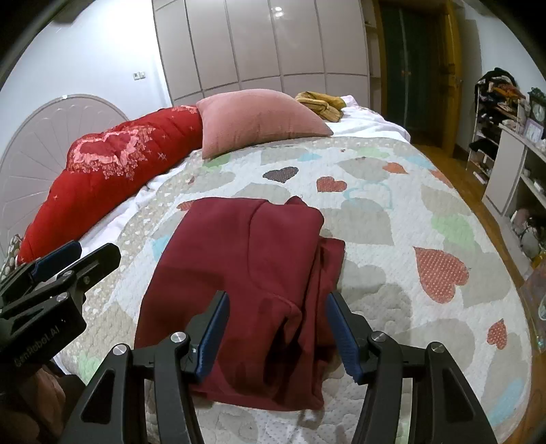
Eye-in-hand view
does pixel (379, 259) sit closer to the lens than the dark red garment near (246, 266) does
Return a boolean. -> false
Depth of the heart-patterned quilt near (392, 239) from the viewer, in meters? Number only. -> 0.267
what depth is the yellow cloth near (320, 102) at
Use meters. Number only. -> 0.740
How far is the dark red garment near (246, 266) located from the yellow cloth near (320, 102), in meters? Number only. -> 0.848
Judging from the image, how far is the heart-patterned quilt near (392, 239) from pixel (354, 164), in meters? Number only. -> 0.238
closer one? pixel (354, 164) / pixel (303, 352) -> pixel (303, 352)
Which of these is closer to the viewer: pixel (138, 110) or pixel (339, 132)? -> pixel (339, 132)
